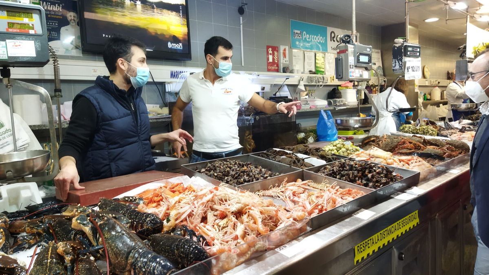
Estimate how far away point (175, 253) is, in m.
1.09
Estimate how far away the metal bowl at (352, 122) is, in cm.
294.9
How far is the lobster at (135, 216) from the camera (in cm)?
130.9
